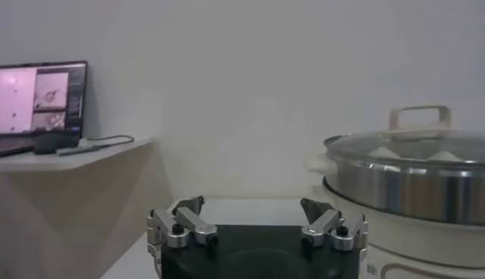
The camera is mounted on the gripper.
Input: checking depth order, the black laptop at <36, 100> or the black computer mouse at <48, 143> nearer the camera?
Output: black computer mouse
